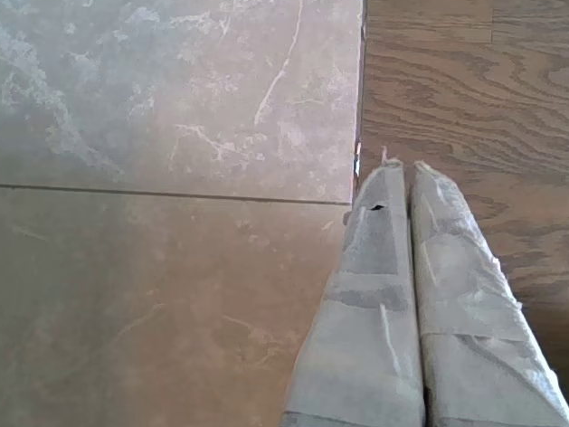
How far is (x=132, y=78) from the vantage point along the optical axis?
0.614 metres

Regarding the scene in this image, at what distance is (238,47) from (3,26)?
0.245 meters

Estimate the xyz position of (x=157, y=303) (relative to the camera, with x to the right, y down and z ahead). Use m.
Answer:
(-0.125, 0.091, 0.606)

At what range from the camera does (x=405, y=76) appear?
58.1 centimetres

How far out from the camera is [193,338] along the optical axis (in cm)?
60.1

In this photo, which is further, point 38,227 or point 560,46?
point 38,227

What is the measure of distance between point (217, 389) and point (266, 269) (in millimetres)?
130

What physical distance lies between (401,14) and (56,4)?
1.161 ft

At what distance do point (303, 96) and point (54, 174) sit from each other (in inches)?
10.48

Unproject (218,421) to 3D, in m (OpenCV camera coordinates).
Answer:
(-0.064, 0.208, 0.596)

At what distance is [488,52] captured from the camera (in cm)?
57.0

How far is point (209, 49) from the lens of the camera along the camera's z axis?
60.5cm

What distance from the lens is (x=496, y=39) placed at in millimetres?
569

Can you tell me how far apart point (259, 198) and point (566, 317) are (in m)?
0.333

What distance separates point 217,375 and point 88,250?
183 mm

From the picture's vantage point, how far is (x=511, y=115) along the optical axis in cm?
56.6

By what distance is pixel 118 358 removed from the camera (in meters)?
0.612

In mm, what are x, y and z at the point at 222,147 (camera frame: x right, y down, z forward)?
(-59, -67, 601)

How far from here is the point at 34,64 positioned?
0.628m

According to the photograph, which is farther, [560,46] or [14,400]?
[14,400]
